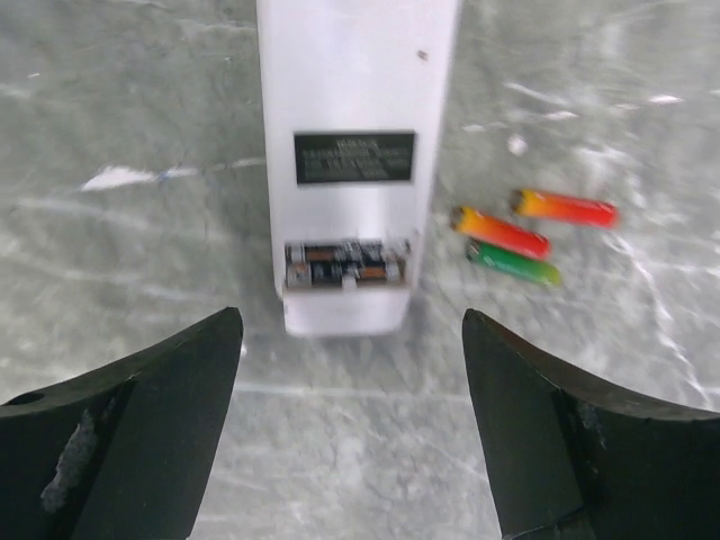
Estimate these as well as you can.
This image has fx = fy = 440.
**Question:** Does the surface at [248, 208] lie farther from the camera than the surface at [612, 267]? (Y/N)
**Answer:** N

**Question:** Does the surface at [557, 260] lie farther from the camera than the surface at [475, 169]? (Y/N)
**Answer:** Y

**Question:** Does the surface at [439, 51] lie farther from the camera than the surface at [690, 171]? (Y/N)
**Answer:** N

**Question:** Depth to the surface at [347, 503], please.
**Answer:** 29.1cm

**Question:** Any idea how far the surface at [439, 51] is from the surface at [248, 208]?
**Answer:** 8.3cm

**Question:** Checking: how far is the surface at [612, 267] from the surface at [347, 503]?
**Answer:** 22.0cm

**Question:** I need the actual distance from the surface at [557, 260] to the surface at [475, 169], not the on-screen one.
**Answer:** 6.4cm

